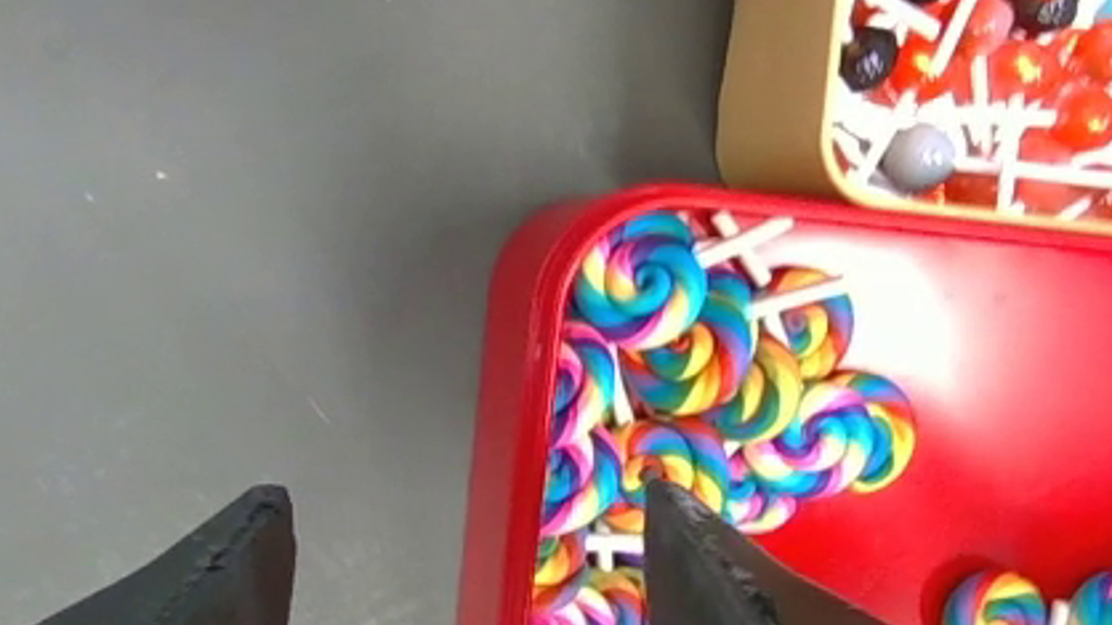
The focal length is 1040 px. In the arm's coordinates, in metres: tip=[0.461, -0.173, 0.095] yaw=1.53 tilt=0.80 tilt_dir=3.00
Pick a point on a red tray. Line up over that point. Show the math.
Red tray: pixel (1092, 376)
Where the gripper would land: (432, 442)
Error right in the picture ≈ 0.151 m
Error up in the picture ≈ 0.012 m
Picture right, in the arm's axes = (cos(yaw), sin(yaw)) = (cos(1.53), sin(1.53)) = (0.041, 0.999)
Picture up, in the arm's axes = (-sin(yaw), cos(yaw)) = (-0.999, 0.041)
Move = error right · picture right + error up · picture up = 0.151 · (0.041, 0.999) + 0.012 · (-0.999, 0.041) = (-0.006, 0.151) m
Target = tip + move = (0.461, -0.173) + (-0.006, 0.151) = (0.455, -0.022) m
Distance to move = √((-0.006)² + 0.151²) = 0.151 m
Lined up before the move (within 0.02 m)? 0.151 ≥ 0.02, so no
